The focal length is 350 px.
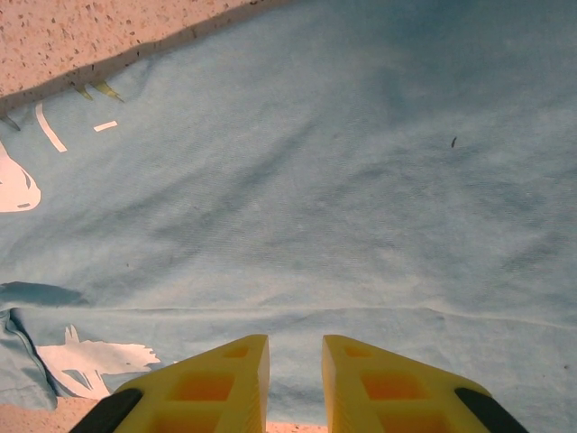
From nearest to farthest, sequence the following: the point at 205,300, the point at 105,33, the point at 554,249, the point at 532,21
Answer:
the point at 532,21
the point at 554,249
the point at 105,33
the point at 205,300

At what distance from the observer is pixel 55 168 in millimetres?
195

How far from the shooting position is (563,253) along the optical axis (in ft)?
0.44

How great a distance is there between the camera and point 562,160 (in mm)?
121

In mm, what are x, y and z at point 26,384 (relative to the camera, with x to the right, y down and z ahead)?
(-240, 150, 318)

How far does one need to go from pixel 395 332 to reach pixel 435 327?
0.73 inches

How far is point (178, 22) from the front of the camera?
14.3 centimetres

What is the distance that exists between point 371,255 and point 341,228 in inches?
0.73

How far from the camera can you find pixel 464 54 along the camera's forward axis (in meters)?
0.12

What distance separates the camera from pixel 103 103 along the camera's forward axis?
0.16 meters

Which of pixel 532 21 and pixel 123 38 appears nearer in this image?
pixel 532 21

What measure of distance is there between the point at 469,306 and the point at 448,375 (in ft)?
0.33

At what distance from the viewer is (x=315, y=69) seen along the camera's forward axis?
0.13 meters

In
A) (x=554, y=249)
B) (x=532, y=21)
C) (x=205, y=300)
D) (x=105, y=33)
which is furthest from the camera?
(x=205, y=300)

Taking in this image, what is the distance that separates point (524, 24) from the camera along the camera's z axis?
0.359 ft

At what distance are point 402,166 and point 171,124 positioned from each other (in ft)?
0.34

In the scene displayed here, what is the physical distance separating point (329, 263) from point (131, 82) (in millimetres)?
120

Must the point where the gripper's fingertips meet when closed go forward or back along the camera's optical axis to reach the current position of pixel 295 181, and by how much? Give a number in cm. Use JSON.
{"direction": "forward", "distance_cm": 6.2}

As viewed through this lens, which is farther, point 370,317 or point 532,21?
point 370,317

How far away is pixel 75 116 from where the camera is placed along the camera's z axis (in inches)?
6.72

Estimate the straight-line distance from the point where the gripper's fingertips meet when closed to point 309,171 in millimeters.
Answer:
81

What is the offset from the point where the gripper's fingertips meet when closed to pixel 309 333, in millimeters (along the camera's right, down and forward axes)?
(9, 26, 95)

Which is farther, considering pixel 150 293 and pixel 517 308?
pixel 150 293

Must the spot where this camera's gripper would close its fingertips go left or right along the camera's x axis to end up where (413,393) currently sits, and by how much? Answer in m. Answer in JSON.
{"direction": "right", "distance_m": 0.022}

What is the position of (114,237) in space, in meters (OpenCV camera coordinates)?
(-0.103, 0.010, 0.205)

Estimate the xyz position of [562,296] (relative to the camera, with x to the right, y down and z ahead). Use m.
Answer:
(0.109, 0.030, 0.139)
